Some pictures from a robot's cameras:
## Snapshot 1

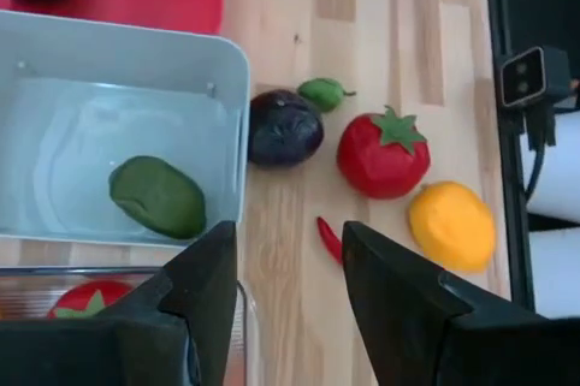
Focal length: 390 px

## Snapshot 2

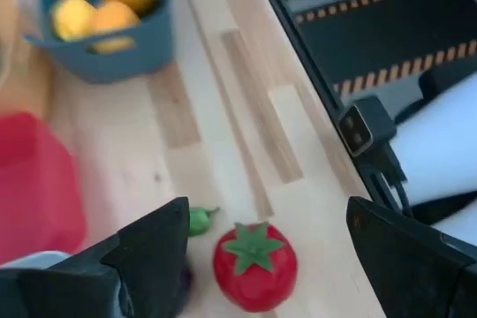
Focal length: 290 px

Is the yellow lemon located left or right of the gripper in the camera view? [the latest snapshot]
left

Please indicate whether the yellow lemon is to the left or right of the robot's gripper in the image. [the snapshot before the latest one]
right

